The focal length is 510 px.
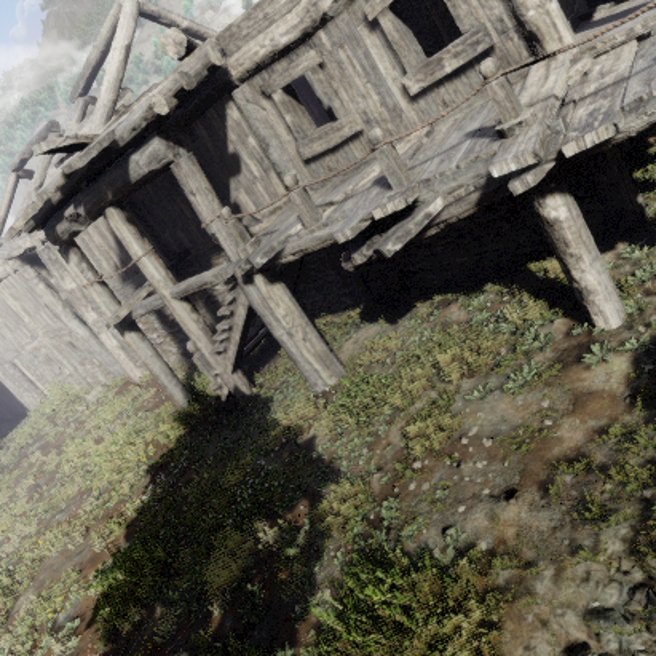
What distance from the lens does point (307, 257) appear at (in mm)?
10672

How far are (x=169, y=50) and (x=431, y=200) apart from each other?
5.55m

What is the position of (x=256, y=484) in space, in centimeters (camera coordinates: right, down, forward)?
(-117, 255, 834)

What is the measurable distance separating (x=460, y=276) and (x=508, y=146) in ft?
13.9

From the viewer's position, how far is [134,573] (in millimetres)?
8059

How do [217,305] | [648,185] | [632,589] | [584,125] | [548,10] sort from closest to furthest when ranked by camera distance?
[632,589], [584,125], [548,10], [648,185], [217,305]

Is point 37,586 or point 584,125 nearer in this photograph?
point 584,125

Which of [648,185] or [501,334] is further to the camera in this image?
[648,185]

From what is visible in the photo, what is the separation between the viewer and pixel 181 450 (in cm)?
1105

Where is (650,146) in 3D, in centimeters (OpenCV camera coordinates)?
(574, -323, 903)

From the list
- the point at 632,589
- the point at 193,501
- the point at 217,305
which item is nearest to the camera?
the point at 632,589

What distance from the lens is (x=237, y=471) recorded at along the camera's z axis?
28.8ft

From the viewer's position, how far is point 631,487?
4448mm

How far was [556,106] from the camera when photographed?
5466 mm

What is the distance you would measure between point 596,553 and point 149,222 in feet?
37.9

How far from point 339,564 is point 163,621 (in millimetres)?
2780

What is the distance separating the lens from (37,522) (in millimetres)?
13129

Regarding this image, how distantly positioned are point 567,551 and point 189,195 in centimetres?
702

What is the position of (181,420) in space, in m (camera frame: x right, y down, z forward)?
(-3.40, 2.15, 11.89)

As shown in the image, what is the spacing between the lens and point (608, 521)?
4.40 m

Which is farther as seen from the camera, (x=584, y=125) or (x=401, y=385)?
(x=401, y=385)

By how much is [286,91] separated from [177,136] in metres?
2.16

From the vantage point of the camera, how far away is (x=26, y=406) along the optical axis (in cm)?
2513
